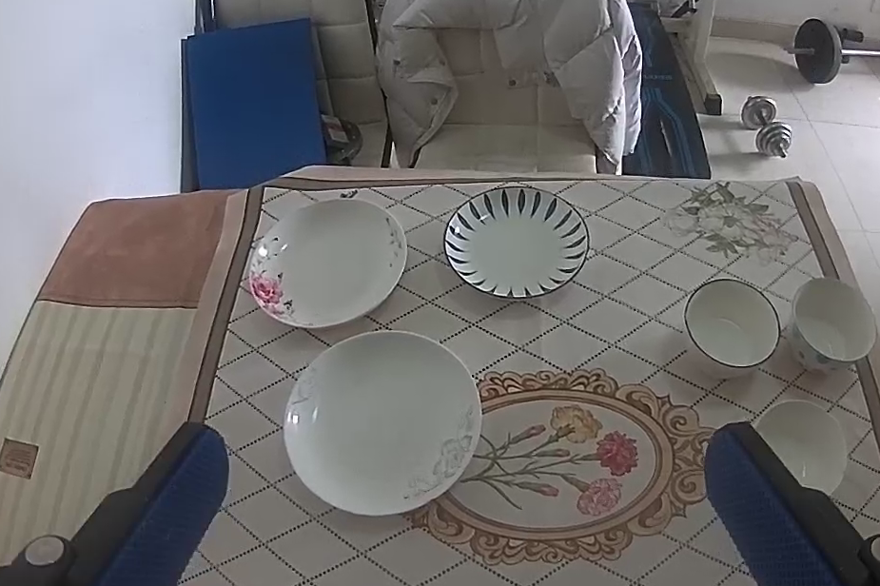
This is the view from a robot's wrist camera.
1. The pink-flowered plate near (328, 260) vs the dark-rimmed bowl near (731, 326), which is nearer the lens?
The dark-rimmed bowl
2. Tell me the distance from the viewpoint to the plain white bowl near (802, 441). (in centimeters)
53.6 centimeters
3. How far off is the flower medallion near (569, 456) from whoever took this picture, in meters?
0.562 meters
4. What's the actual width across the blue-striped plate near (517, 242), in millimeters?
188 millimeters
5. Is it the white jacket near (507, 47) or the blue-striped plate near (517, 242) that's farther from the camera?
The white jacket
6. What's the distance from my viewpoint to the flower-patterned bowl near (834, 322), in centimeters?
62.3 centimeters
